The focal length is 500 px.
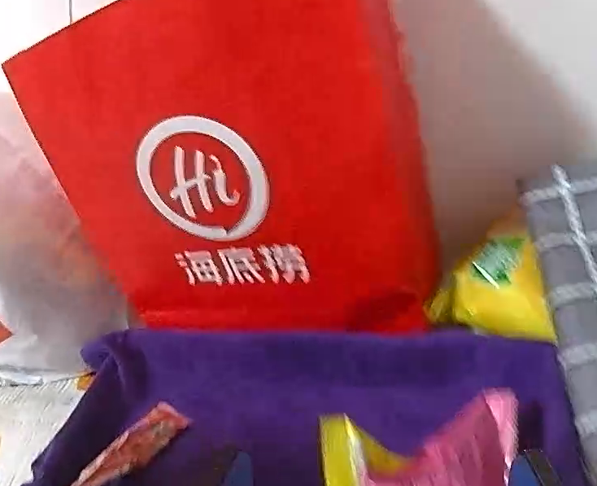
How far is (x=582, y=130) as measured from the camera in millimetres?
321

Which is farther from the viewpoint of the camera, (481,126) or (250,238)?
(481,126)

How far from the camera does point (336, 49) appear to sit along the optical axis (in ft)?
0.746

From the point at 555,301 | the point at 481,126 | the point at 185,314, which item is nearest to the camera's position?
the point at 555,301

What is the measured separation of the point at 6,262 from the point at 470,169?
362mm

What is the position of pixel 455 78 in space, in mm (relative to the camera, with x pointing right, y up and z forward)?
(106, 120, 331)

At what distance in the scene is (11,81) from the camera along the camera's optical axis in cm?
27.5

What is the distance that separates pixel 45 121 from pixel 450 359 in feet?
0.982

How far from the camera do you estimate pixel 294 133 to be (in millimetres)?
257

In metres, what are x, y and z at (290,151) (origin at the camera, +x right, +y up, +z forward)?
(-0.005, 0.048, 0.264)

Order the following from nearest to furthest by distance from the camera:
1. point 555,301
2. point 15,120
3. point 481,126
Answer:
point 555,301
point 481,126
point 15,120

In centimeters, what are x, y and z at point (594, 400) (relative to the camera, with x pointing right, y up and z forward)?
(15.4, -7.9, 21.8)

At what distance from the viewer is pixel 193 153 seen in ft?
0.911

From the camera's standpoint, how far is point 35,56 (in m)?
0.262

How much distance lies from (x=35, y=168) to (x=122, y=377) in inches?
7.36

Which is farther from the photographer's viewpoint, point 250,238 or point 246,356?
point 246,356

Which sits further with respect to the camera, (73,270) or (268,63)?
(73,270)

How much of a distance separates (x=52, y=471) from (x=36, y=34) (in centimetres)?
35.6

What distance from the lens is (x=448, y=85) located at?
0.334 m

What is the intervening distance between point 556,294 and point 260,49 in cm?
21.5

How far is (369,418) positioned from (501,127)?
227mm

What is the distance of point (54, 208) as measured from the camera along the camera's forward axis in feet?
1.251

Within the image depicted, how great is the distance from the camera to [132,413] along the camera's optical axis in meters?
0.360
